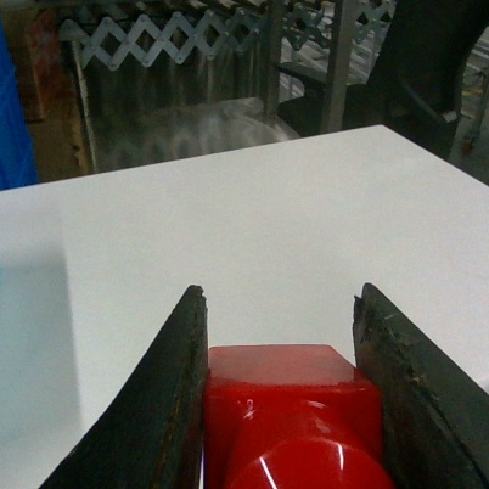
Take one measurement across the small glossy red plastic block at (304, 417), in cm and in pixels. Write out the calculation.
Actual size ≈ 2.9 cm
Endpoints: (204, 417), (381, 417)
Size in pixels = 381 − 204 = 177 px
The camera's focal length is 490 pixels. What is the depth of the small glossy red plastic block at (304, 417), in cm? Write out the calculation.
Distance = focal length × actual size ÷ size in pixels = 490 × 2.9 ÷ 177 = 8.0 cm
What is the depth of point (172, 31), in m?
1.593
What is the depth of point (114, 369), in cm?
40.7
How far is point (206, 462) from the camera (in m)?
0.078
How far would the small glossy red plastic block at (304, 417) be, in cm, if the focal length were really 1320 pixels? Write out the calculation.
Distance = focal length × actual size ÷ size in pixels = 1320 × 2.9 ÷ 177 = 21.6 cm
